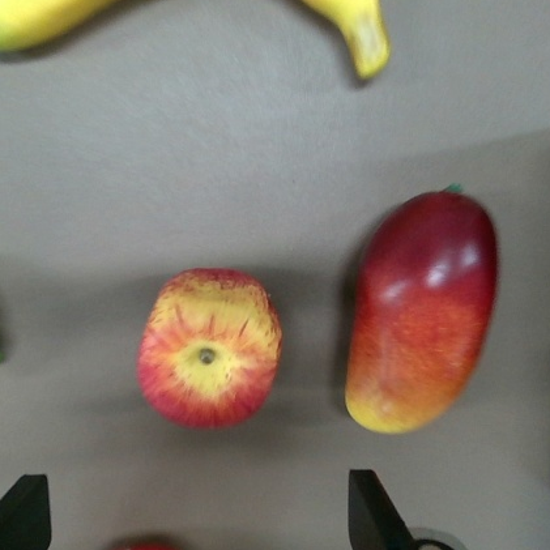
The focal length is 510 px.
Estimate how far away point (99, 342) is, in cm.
27.4
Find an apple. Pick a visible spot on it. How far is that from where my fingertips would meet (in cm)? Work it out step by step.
Where the fingertips would meet: pixel (202, 483), depth ≈ 16.4 cm
Apple: pixel (210, 345), depth ≈ 21.6 cm
Forward = object depth - fingertip depth = 21.6 - 16.4 = 5.2 cm
Right of the fingertips ≈ 0.1 cm
Down from the fingertips ≈ -3.9 cm
Straight-line distance = √(forward² + right² + down²) = √(5.2² + 0.1² + (-3.9)²) = 6.5 cm
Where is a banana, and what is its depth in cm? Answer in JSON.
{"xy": [16, 11], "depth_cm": 21.5}
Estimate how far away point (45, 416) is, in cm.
28.3
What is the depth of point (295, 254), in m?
0.266
